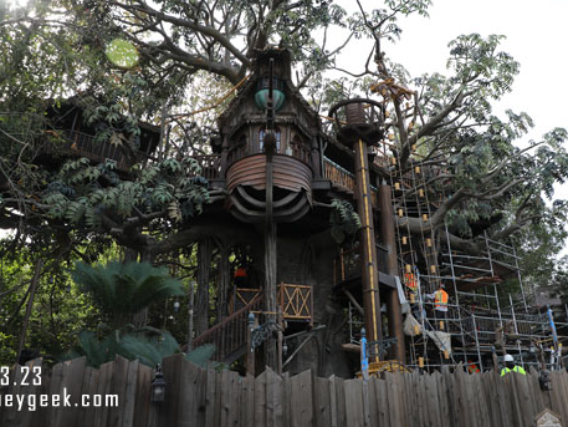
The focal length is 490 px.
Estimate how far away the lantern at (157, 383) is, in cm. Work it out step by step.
Opposite edges: (158, 363), (158, 403)
Physical size ≈ 40.9 cm
Size in the image = 403 − 363 = 40 px
Depth = focal length × physical size / size in the image = 490 × 40.9 / 40 = 501.0 cm
